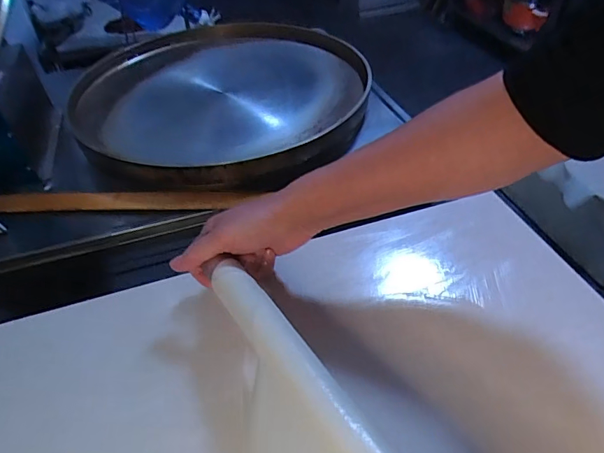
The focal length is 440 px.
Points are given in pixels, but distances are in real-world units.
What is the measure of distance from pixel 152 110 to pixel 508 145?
2.157 ft

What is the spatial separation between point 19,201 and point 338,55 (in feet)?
2.233

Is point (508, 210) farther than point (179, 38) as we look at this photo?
No

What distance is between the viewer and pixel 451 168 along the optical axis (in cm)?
35.5

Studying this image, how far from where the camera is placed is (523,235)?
49.4cm

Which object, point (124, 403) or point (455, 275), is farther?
point (455, 275)

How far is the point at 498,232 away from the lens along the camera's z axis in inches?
19.75

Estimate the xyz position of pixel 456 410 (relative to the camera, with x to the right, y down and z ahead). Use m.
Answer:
(0.126, 0.150, 0.363)

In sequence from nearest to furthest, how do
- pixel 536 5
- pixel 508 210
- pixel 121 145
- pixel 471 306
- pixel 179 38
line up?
pixel 471 306
pixel 508 210
pixel 121 145
pixel 179 38
pixel 536 5

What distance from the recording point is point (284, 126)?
0.800 m

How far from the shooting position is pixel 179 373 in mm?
388

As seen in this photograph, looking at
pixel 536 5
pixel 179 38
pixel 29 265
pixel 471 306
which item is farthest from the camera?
pixel 536 5

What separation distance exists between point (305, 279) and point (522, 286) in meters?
0.222

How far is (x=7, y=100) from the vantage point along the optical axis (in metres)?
0.727

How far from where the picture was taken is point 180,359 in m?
0.398

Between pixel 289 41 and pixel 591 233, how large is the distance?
115.2 cm

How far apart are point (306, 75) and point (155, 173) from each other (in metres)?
0.410

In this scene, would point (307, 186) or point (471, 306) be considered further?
point (471, 306)

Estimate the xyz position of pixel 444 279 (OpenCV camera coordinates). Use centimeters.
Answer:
(15.2, 5.6, 47.2)

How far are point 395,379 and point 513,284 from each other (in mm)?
175

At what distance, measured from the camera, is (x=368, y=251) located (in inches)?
19.56

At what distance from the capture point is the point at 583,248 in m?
1.485

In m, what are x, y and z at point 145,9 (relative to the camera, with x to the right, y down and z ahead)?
(-0.518, -0.717, 1.469)
